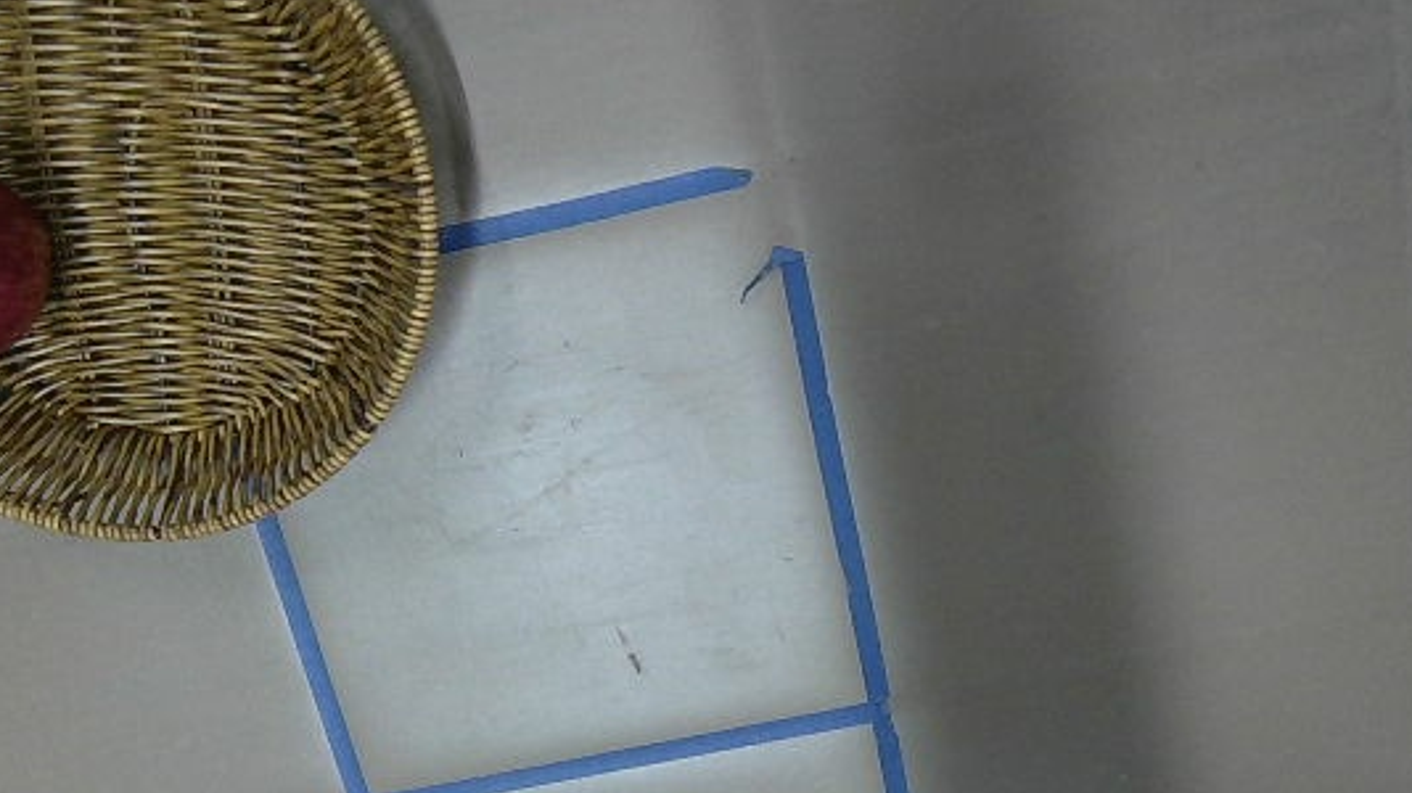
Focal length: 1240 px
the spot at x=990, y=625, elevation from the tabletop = 0.0 cm
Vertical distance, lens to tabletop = 48.3 cm
